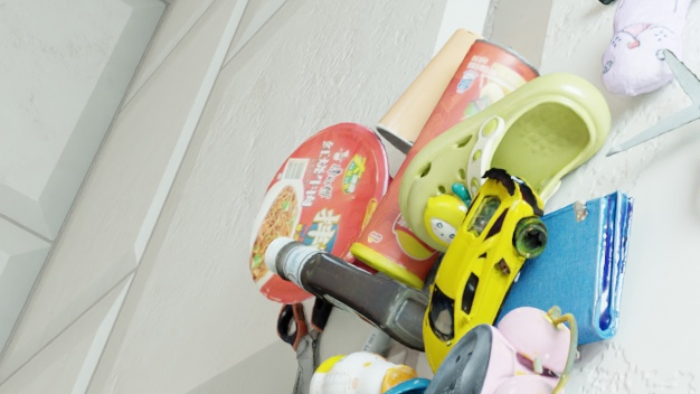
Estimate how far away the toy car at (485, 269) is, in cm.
71.2
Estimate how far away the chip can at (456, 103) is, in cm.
89.0
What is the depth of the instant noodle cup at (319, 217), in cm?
101.4
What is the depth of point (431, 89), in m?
0.93
